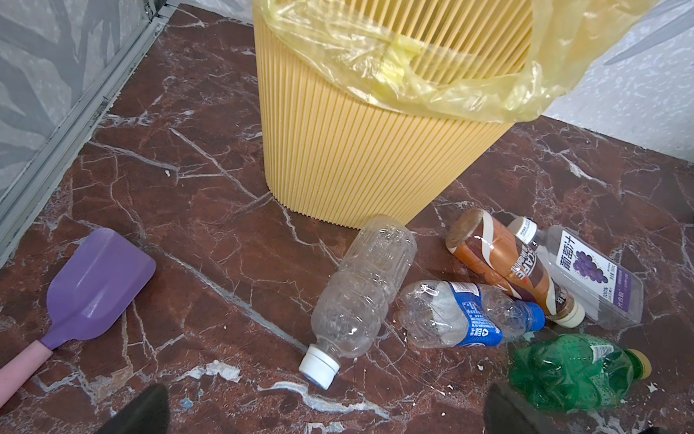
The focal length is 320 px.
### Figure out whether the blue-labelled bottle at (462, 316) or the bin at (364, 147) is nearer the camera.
bin

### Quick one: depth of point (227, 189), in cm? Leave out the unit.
36.5

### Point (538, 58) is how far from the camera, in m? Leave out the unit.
0.151

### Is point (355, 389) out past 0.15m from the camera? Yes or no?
yes

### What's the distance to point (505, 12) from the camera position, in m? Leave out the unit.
0.148

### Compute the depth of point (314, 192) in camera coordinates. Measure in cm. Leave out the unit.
32.8

